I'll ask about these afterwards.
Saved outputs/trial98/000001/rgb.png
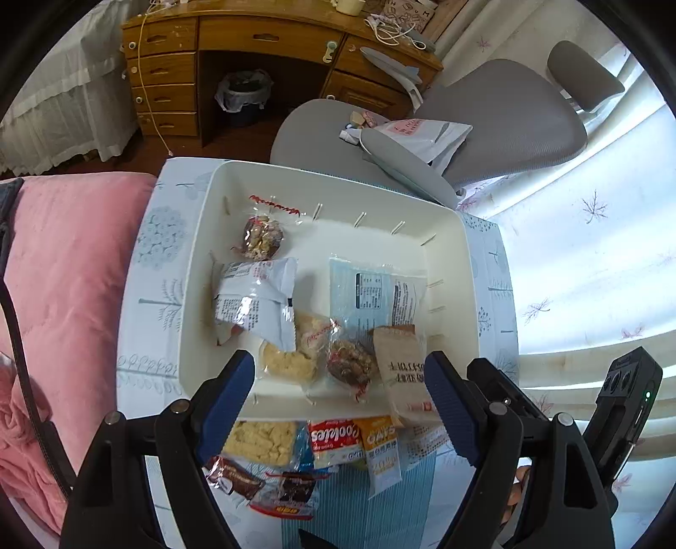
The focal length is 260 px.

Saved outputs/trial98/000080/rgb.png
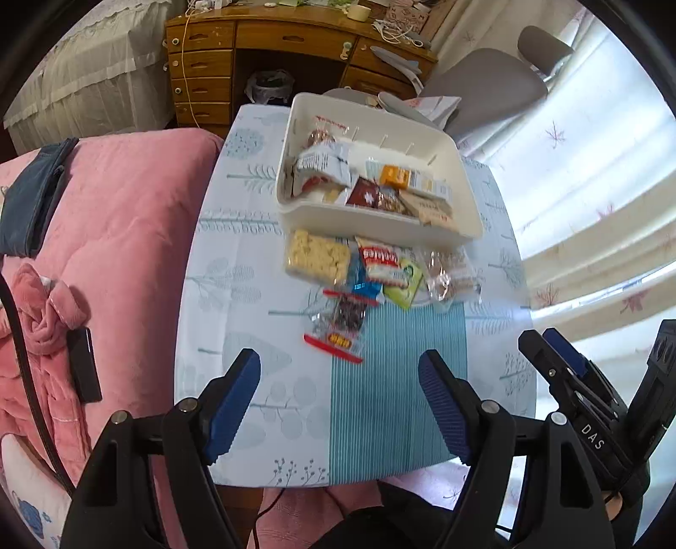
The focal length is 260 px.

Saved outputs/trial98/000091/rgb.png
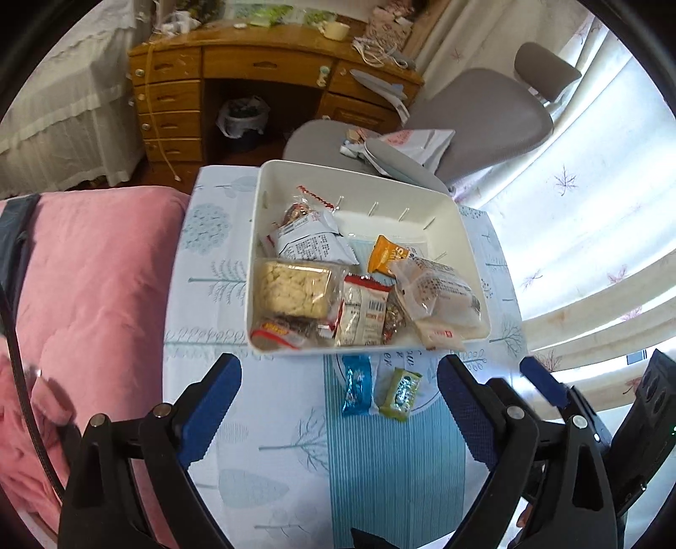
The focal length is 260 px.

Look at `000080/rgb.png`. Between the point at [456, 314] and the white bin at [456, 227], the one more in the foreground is the white bin at [456, 227].
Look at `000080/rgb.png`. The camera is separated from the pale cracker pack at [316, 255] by 12.9 inches.
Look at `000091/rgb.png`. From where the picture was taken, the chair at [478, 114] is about 20.6 inches away.
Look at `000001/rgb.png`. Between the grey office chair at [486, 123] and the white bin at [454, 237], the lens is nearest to the white bin.
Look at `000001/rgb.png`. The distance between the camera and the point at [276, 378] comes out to 10.3 inches.
